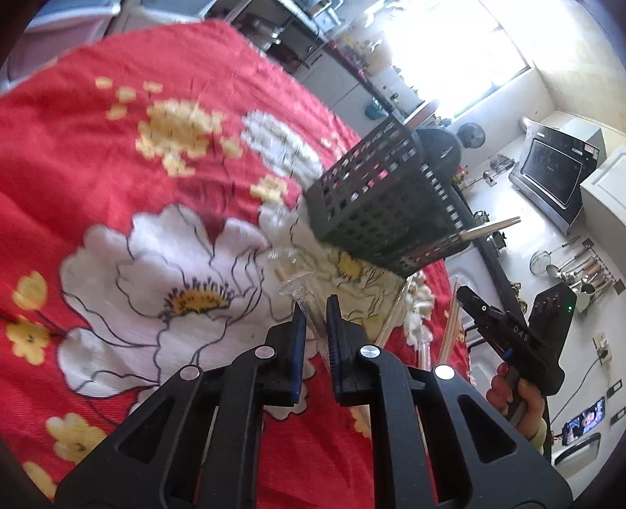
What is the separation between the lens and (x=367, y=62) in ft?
5.601

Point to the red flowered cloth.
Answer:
(117,157)

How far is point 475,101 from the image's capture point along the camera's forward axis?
5.724ft

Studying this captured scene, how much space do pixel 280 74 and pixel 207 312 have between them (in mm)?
522

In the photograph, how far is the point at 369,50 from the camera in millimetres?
1571

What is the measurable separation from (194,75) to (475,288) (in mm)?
915

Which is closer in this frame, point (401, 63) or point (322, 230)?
point (322, 230)

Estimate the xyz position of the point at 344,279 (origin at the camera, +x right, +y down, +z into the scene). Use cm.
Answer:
(2.6, 2.5, 20.0)

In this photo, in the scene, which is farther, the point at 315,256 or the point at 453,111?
the point at 453,111

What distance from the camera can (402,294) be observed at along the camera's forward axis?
0.913 ft

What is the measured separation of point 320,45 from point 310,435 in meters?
2.062

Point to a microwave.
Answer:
[548, 172]

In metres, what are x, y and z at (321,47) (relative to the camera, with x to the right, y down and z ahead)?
(0.072, -1.549, 1.373)

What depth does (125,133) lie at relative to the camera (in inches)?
4.34

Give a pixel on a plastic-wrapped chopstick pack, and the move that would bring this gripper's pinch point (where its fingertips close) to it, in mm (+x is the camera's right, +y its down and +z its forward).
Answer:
[315, 316], offset (2, -3, -19)

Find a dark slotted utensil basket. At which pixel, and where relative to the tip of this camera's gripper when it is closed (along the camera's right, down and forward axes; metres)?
(376, 208), offset (0.052, -0.069, 0.059)

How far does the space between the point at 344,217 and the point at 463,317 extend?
0.698m

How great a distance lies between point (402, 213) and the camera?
0.650 feet

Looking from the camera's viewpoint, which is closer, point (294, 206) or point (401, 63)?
point (294, 206)

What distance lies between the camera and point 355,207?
18.6cm

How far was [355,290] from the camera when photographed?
0.669 feet
